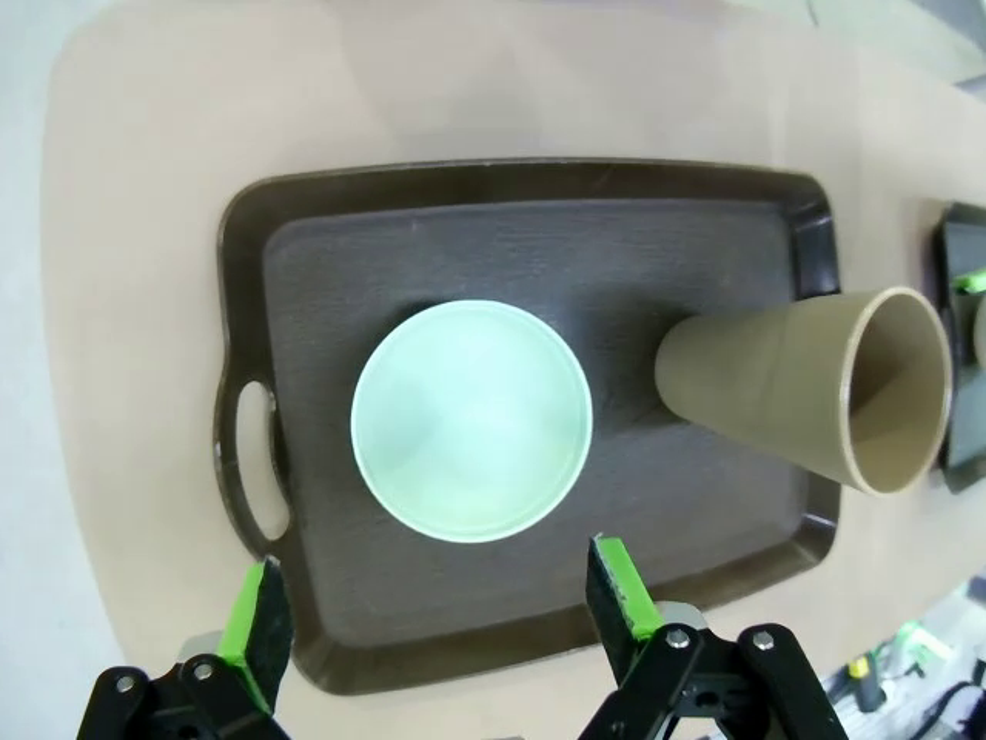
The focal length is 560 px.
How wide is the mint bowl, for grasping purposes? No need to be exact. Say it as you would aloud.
one hundred fifteen millimetres

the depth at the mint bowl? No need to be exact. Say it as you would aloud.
three hundred three millimetres

